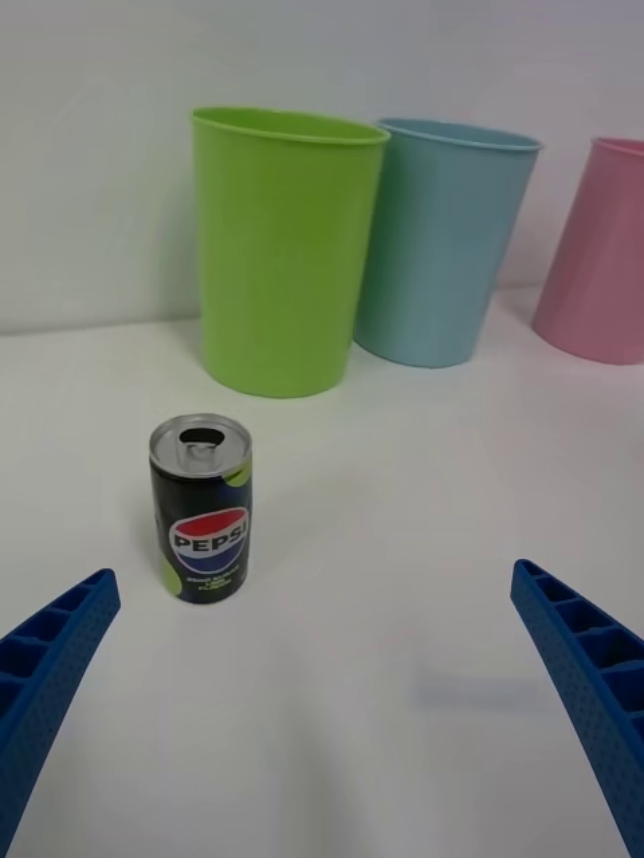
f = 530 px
Input: What's the grasp width for the can? Measure in metres. Number only.
Output: 0.050
Input: What size is the can along its longest edge? Measure in metres. Number only.
Output: 0.110
Input: How far off is the can from whoever took this picture? Measure in metres. Number only.
Output: 0.263
